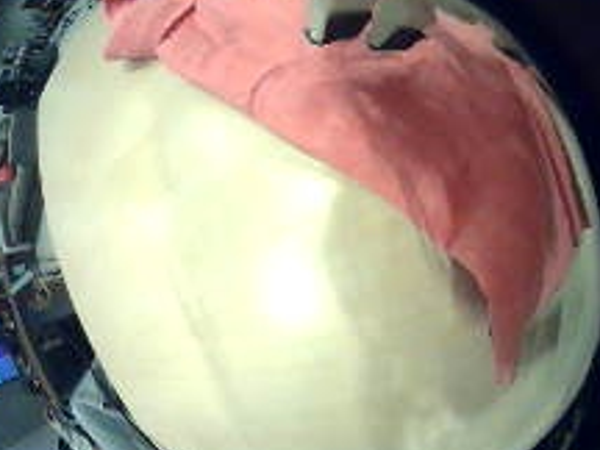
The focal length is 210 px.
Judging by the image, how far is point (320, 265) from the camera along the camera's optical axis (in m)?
0.090

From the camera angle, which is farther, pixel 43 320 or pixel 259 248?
pixel 43 320

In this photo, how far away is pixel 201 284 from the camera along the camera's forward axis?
103 millimetres

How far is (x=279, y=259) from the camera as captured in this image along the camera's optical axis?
0.094 meters

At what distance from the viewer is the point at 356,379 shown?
0.086 metres

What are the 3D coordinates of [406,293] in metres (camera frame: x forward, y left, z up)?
(0.084, -0.046, -0.025)

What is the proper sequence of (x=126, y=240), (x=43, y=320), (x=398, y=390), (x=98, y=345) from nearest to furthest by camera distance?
(x=398, y=390) → (x=126, y=240) → (x=98, y=345) → (x=43, y=320)

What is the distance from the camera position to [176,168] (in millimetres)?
104

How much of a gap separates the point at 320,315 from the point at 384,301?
2.9 cm

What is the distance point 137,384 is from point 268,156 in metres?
0.239

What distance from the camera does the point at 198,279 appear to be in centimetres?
10.3

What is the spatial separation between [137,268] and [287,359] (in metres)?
0.119

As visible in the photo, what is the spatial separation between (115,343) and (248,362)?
0.525ft

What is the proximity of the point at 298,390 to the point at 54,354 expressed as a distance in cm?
223.7

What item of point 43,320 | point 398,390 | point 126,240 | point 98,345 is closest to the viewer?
point 398,390

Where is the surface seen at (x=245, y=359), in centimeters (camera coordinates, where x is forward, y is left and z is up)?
(9.8, 2.7, -7.5)

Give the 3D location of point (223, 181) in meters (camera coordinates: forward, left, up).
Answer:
(0.099, 0.036, 0.022)

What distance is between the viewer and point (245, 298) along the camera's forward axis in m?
0.097

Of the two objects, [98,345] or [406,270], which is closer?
[406,270]

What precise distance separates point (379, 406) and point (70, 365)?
2.123 m

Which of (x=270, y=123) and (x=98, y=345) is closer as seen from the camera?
(x=270, y=123)

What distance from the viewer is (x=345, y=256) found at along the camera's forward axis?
0.291ft

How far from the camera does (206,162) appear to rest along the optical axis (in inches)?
3.95
